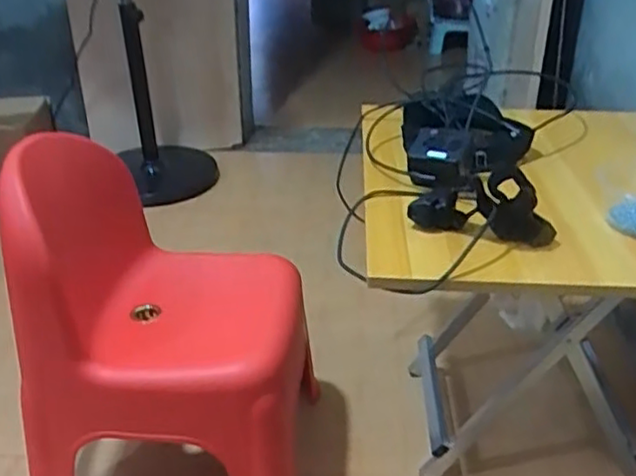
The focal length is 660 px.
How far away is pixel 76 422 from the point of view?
0.921 meters

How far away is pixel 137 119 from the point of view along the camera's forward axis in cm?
253.8

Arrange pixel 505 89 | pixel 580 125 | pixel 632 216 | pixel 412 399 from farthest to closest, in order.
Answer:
pixel 505 89 > pixel 412 399 > pixel 580 125 > pixel 632 216

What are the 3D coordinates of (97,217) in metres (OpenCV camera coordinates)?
(-0.334, -0.031, 0.996)

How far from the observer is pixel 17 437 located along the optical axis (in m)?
1.163

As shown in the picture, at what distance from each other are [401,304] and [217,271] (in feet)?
2.028

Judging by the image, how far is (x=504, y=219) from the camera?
76.8 cm

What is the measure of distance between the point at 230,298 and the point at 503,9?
1.640 meters

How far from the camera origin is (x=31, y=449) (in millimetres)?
1003

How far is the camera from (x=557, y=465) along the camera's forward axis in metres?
1.120

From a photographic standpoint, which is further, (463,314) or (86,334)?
(463,314)

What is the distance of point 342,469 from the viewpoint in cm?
112.8

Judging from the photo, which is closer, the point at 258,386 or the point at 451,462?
the point at 258,386

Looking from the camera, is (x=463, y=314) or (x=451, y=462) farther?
(x=463, y=314)

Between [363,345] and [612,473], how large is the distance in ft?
1.992

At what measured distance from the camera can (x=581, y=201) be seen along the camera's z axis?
0.910 metres

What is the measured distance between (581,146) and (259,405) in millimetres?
653

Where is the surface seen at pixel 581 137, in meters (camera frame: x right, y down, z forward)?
(0.434, -0.165, 1.083)

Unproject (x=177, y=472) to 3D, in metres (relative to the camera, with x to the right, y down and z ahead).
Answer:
(-0.234, 0.389, 1.094)

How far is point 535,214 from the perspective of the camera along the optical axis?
2.503 ft

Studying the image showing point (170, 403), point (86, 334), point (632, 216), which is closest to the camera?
point (632, 216)

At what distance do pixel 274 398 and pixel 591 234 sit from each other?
46.1 cm

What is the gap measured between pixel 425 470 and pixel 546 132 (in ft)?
1.928
